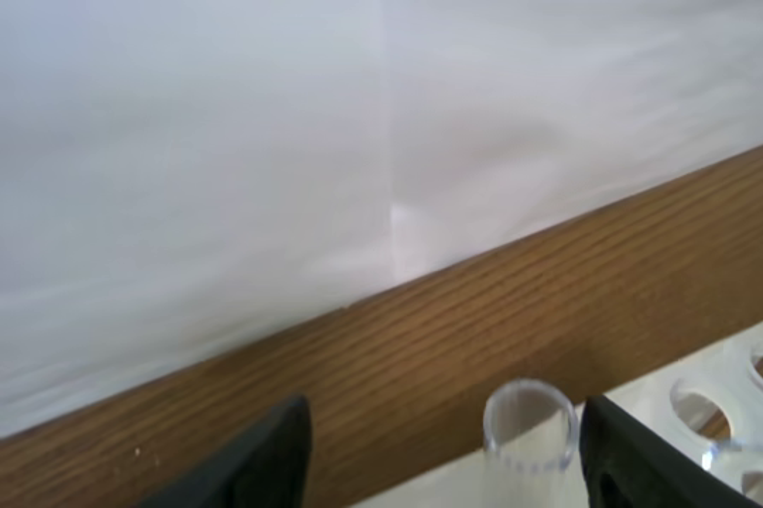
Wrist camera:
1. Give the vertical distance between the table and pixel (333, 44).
14.6cm
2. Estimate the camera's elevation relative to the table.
21.0cm
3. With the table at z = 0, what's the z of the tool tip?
11.8cm
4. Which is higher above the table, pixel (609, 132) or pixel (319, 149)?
Pixel (319, 149)
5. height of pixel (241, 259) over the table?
5.7cm
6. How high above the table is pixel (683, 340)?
0.0cm
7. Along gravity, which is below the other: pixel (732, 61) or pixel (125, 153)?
Pixel (732, 61)
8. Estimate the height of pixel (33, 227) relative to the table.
10.2cm
